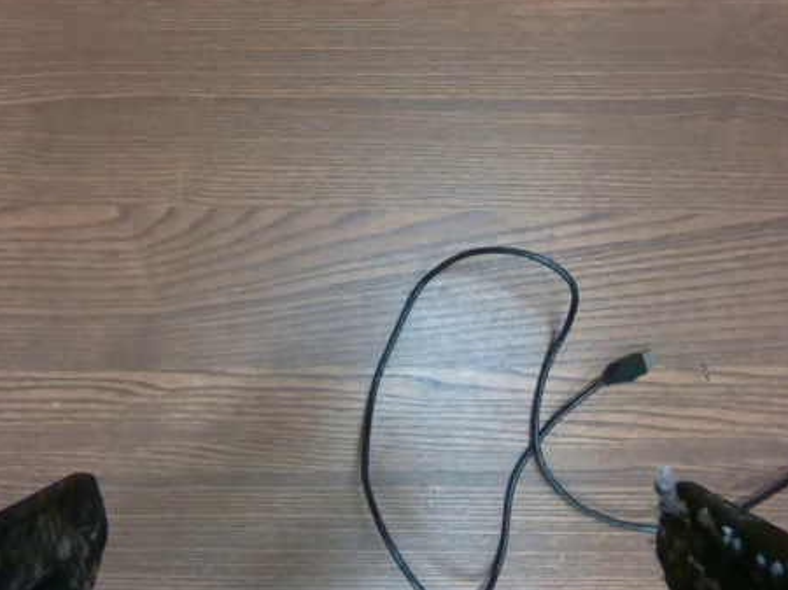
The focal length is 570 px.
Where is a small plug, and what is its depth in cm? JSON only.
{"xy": [627, 366], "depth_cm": 41.7}
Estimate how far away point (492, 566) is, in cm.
39.1
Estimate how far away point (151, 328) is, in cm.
40.8
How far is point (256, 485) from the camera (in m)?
0.393
